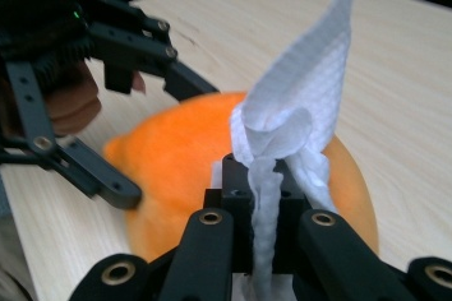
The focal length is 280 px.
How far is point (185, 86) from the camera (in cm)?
16.6
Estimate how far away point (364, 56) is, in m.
0.343
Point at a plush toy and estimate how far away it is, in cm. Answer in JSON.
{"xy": [166, 154], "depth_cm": 11.5}
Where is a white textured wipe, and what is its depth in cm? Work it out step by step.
Pixel: (284, 116)
Edges: (233, 146), (322, 154)
Apparent size = sqrt((322 - 233)^2 + (154 - 146)^2) = 89 px
Real size ≈ 3.3 cm
Depth = focal length * real size / apparent size = 280 * 3.3 / 89 = 10.4 cm
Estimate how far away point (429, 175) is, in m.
0.228
